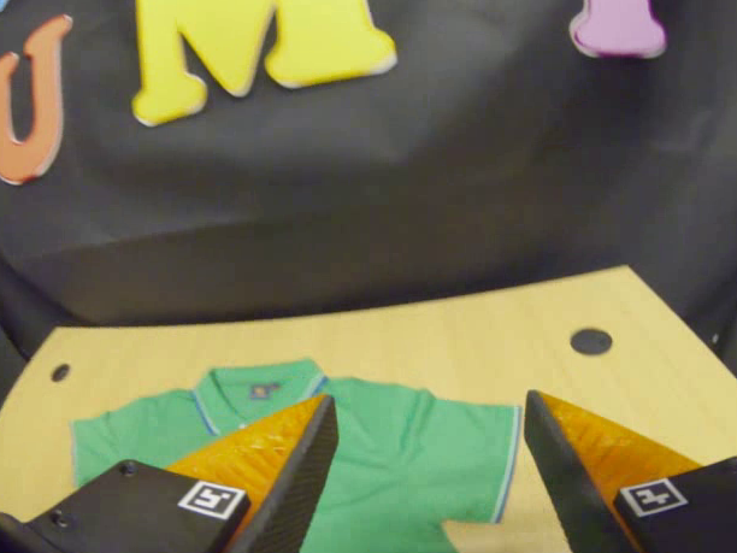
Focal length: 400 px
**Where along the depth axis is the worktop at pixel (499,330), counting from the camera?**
47.0 cm

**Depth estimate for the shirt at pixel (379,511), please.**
28.4 cm

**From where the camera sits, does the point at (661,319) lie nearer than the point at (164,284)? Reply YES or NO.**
YES

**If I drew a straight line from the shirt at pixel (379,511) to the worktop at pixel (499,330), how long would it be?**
29.4 cm

